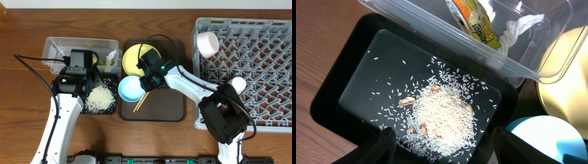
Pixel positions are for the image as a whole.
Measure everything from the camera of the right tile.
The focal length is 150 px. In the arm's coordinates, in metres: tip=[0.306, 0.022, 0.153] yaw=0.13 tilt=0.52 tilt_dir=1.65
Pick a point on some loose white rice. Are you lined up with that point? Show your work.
Loose white rice: at (442, 114)
Spot straight below the gripper: (439, 108)
Gap right in the picture ≈ 0.004 m
Gap up in the picture ≈ -0.011 m
Picture right, in the arm's axes = (cos(yaw), sin(yaw)) = (cos(0.13), sin(0.13)) = (0.992, 0.130)
Picture up, in the arm's axes = (-sin(yaw), cos(yaw)) = (-0.130, 0.992)
Move = gap right × picture right + gap up × picture up = 0.004 × (0.992, 0.130) + (-0.011) × (-0.130, 0.992) = (0.005, -0.010) m
Target = tip + move = (0.306, 0.022) + (0.005, -0.010) = (0.311, 0.012) m
Length of the move = √(0.005² + (-0.010)²) = 0.011 m
Lined up (within 0.02 m)? 0.011 < 0.02, so yes
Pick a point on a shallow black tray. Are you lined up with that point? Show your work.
Shallow black tray: at (355, 86)
Spot straight below the gripper: (439, 108)
Gap right in the picture ≈ -0.147 m
Gap up in the picture ≈ 0.034 m
Picture right, in the arm's axes = (cos(yaw), sin(yaw)) = (cos(0.13), sin(0.13)) = (0.992, 0.130)
Picture up, in the arm's axes = (-sin(yaw), cos(yaw)) = (-0.130, 0.992)
Move = gap right × picture right + gap up × picture up = -0.147 × (0.992, 0.130) + 0.034 × (-0.130, 0.992) = (-0.150, 0.015) m
Target = tip + move = (0.306, 0.022) + (-0.150, 0.015) = (0.156, 0.037) m
Length of the move = √((-0.150)² + 0.015²) = 0.151 m
Lined up (within 0.02 m)? 0.151 ≥ 0.02, so no
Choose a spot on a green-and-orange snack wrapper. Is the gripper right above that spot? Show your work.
Green-and-orange snack wrapper: at (478, 22)
Spot straight below the gripper: (439, 108)
Gap right in the picture ≈ 0.061 m
Gap up in the picture ≈ 0.138 m
Picture right, in the arm's axes = (cos(yaw), sin(yaw)) = (cos(0.13), sin(0.13)) = (0.992, 0.130)
Picture up, in the arm's axes = (-sin(yaw), cos(yaw)) = (-0.130, 0.992)
Move = gap right × picture right + gap up × picture up = 0.061 × (0.992, 0.130) + 0.138 × (-0.130, 0.992) = (0.043, 0.145) m
Target = tip + move = (0.306, 0.022) + (0.043, 0.145) = (0.349, 0.167) m
Length of the move = √(0.043² + 0.145²) = 0.151 m
Lined up (within 0.02 m)? 0.151 ≥ 0.02, so no
